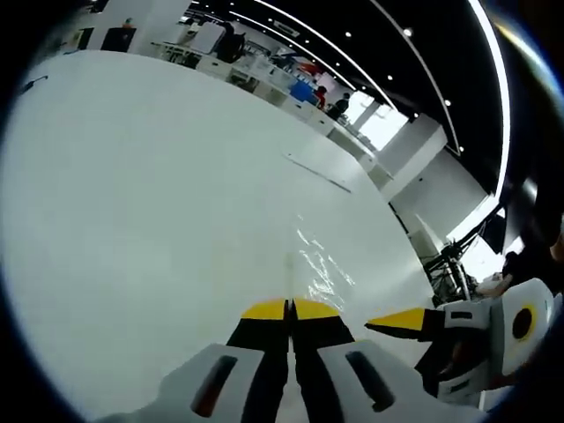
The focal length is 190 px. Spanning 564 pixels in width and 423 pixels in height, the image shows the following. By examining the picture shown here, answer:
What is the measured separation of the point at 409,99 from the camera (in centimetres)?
342.0

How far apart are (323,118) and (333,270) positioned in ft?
8.208

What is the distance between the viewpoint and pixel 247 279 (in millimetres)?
201

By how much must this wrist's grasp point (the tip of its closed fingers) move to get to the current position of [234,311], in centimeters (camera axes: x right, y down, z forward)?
(-5.0, 5.1, 4.2)

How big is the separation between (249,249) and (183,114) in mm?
361

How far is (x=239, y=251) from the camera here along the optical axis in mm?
220

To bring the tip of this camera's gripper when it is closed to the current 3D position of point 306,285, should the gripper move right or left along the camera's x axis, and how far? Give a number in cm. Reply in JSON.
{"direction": "right", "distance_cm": 3.0}

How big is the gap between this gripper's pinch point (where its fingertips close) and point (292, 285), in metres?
0.117

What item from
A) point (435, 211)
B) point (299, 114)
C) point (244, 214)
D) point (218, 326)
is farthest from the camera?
point (435, 211)

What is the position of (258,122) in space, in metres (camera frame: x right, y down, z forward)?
(-0.093, -0.298, 0.571)

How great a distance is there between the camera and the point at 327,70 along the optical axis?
16.962ft

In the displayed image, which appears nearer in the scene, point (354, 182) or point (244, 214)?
point (244, 214)

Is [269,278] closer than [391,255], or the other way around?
[269,278]

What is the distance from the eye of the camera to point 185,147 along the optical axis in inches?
11.03

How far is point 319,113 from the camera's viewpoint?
2.256 meters

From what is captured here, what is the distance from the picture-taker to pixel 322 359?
51 millimetres

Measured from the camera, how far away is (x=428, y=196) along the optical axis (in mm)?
3762

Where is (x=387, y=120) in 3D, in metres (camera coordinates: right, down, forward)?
(2.961, -2.690, 4.413)

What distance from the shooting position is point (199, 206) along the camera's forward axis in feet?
0.741

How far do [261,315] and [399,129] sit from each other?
5.563m

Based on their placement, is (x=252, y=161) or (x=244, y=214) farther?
(x=252, y=161)

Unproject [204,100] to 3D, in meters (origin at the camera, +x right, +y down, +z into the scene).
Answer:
(-0.252, -0.343, 0.462)

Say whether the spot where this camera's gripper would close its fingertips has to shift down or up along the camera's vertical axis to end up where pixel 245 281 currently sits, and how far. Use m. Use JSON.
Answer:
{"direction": "down", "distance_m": 0.028}

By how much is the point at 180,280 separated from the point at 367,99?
22.491ft

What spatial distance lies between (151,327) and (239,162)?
0.312m

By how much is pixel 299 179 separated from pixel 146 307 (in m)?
0.409

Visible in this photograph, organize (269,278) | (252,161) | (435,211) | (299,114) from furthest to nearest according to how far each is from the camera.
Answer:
1. (435,211)
2. (299,114)
3. (252,161)
4. (269,278)
